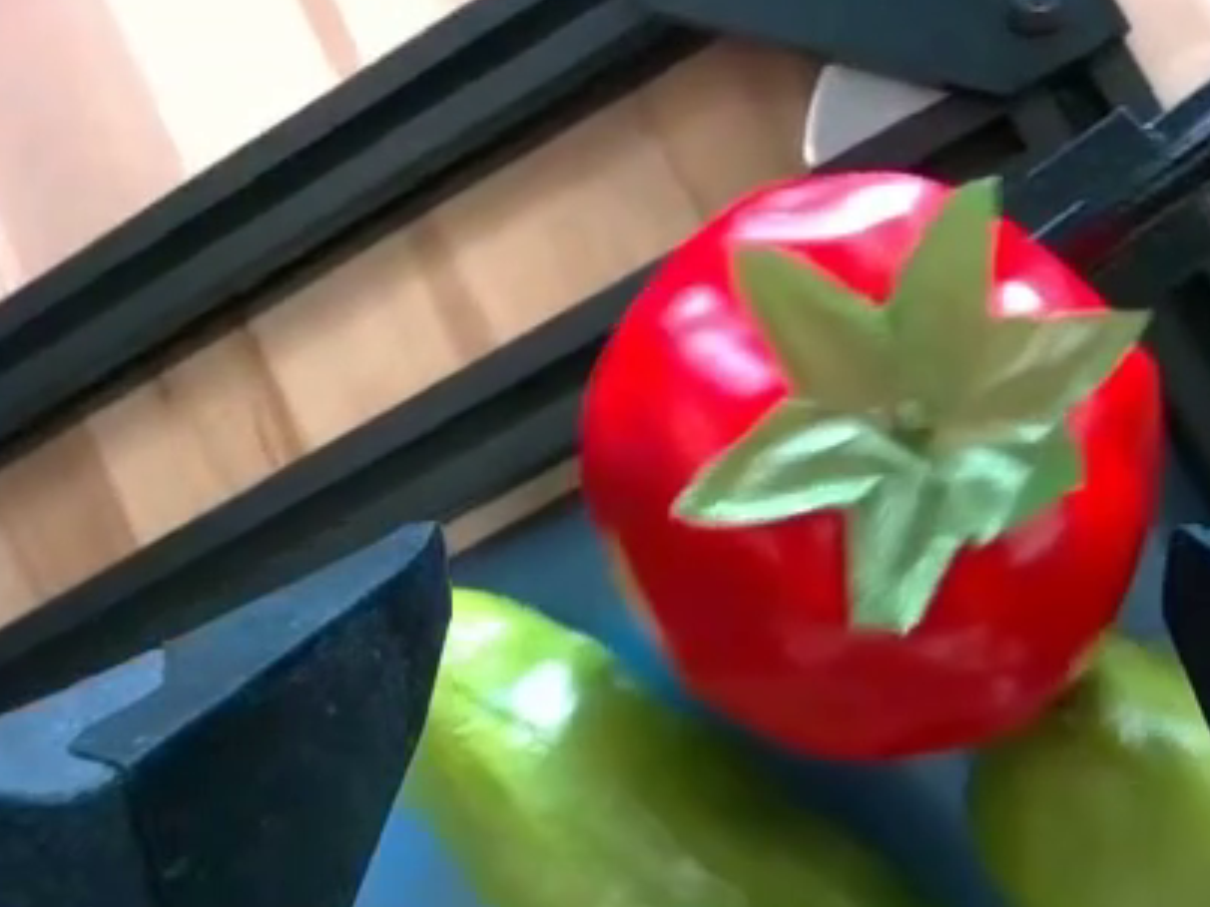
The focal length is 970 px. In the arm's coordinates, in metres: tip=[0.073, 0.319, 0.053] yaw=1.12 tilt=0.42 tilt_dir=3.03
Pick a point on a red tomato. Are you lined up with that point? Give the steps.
Red tomato: pixel (858, 692)
Spot straight below the gripper: (813, 568)
Offset right in the image: about 0.005 m
Offset up in the image: about -0.012 m
Image right, in the arm's axes = (cos(yaw), sin(yaw)) = (cos(1.12), sin(1.12)) = (0.436, 0.900)
Image up, in the arm's axes = (-sin(yaw), cos(yaw)) = (-0.900, 0.436)
Move = offset right * image right + offset up * image up = 0.005 * (0.436, 0.900) + (-0.012) * (-0.900, 0.436) = (0.013, -0.001) m
Target = tip + move = (0.073, 0.319) + (0.013, -0.001) = (0.086, 0.318) m
Length of the move = sqrt(0.013^2 + (-0.001)^2) = 0.013 m
Lined up (within 0.02 m)? 0.013 < 0.02, so yes
